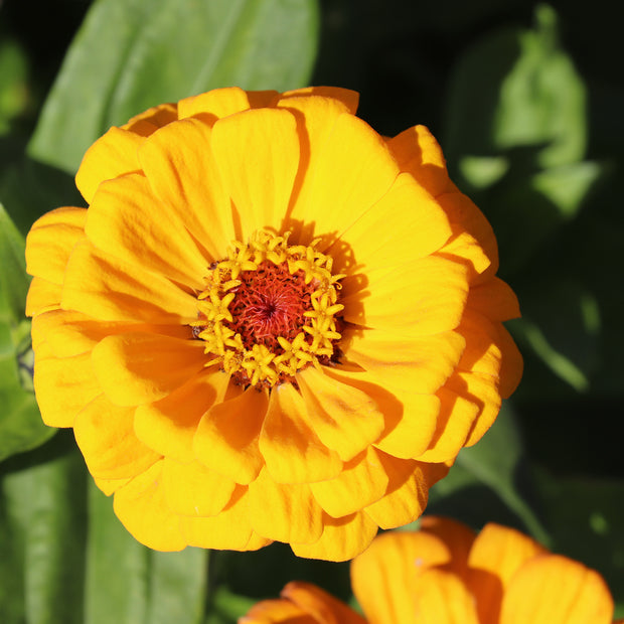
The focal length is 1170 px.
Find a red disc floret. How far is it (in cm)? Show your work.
Position in the image: (270, 305)
Edges: (243, 343), (299, 270)
Size in pixels = √((299 − 243)² + (343 − 270)²) = 92 px
Real size ≈ 1.5 cm
Depth = focal length × real size / size in pixels = 1170 × 1.5 / 92 = 19.1 cm
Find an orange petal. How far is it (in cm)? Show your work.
Position in the image: (189, 182)
Edges: (165, 128), (223, 257)
Size in pixels = √((223 − 165)² + (257 − 128)²) = 141 px
Real size ≈ 2.1 cm
Depth = focal length × real size / size in pixels = 1170 × 2.1 / 141 = 17.4 cm
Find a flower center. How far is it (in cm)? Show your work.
Position in the image: (270, 311)
Edges: (231, 375), (312, 243)
Size in pixels = √((312 − 231)² + (375 − 243)²) = 155 px
Real size ≈ 2.5 cm
Depth = focal length × real size / size in pixels = 1170 × 2.5 / 155 = 18.9 cm
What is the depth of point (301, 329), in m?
0.190
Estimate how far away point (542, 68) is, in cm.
24.3
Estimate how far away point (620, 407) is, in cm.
28.1
